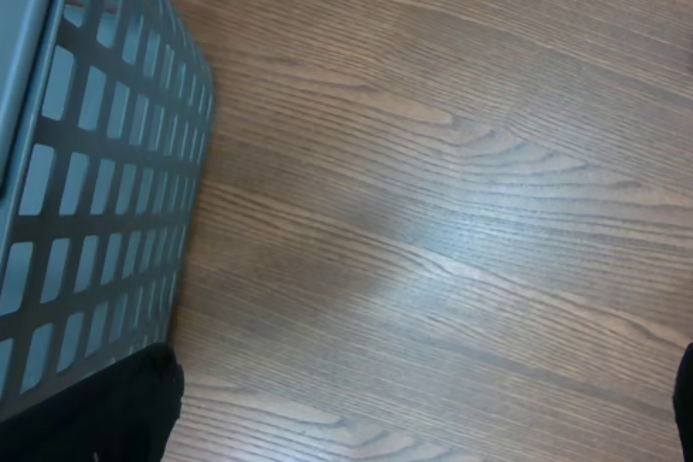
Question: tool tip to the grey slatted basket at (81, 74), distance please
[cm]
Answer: Close to 16.5 centimeters.

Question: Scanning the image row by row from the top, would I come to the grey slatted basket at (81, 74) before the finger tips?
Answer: Yes.

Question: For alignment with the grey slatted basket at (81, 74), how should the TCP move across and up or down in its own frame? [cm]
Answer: You'd move 12.1 centimeters to the left and 4.2 centimeters up.

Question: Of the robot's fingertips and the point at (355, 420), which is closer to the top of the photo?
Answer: The robot's fingertips are nearer the top of the photo than the point at (355, 420).

